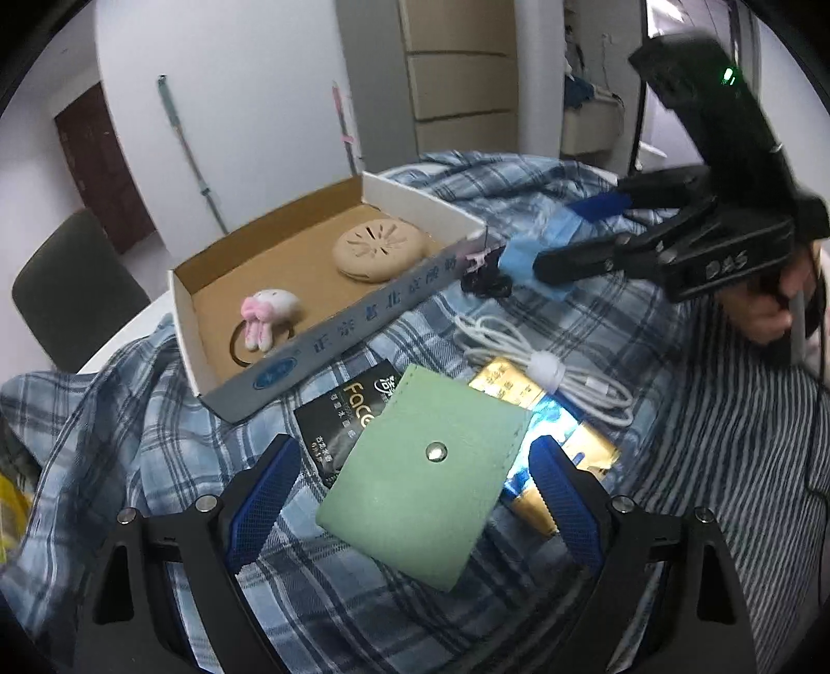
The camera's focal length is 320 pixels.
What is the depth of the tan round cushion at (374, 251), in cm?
28.3
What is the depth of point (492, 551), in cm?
12.4
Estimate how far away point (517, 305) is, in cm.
23.3
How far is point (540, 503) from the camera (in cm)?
12.6
